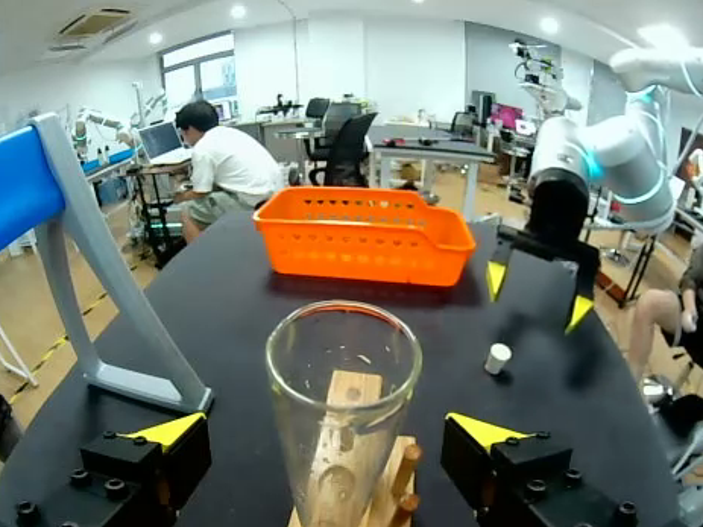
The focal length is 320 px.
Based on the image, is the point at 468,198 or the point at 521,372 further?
the point at 468,198

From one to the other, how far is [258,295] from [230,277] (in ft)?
0.236

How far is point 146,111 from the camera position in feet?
8.224

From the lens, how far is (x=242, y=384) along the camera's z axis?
0.277 meters

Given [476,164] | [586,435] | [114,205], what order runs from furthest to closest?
[114,205]
[476,164]
[586,435]

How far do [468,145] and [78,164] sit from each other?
2051 mm

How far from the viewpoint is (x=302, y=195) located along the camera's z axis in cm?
53.2

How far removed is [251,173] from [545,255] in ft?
5.163

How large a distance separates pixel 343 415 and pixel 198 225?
180.9 centimetres

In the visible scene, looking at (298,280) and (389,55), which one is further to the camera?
(389,55)

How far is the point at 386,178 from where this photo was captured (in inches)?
68.75

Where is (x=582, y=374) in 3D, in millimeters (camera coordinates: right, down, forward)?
(268, 115, 284)

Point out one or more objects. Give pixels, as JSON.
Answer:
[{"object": "clear glass test tube", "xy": [339, 407]}]

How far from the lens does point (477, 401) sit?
26.5 centimetres

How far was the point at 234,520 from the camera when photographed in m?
0.162

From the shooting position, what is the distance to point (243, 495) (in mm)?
181

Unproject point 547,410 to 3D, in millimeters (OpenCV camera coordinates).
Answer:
(194, 135, 247)

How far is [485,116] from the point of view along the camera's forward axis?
4.324 metres
